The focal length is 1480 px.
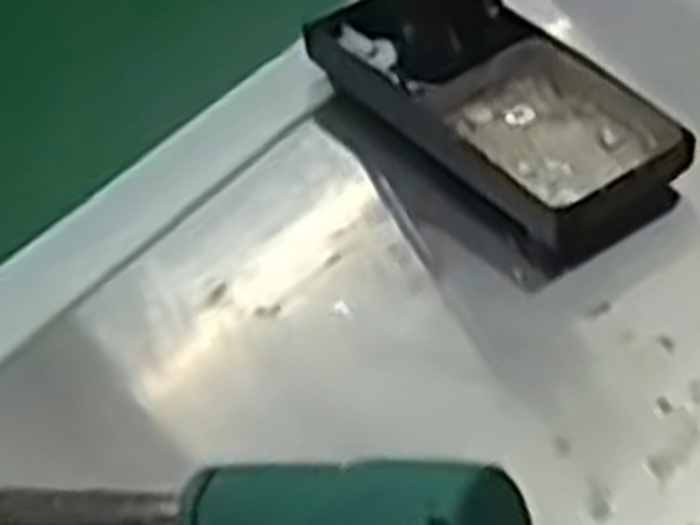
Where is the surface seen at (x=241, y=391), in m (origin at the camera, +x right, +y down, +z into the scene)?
(-0.038, 0.046, 0.537)

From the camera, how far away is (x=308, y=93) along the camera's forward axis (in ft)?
2.15

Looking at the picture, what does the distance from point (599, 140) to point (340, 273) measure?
125 millimetres

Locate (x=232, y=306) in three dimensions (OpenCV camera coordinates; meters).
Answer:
(-0.043, 0.016, 0.560)

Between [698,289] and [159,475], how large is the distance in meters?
0.20

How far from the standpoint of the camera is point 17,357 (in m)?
0.55

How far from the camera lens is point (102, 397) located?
0.54 m

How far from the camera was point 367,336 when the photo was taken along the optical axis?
0.54 m

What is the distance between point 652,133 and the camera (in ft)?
1.95

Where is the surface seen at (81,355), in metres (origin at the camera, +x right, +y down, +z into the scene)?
(-0.097, 0.033, 0.548)

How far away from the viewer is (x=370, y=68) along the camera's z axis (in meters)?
0.64

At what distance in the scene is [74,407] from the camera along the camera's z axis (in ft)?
1.77

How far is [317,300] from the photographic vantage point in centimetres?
55.8

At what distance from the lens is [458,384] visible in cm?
52.3

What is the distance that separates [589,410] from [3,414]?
0.21 metres
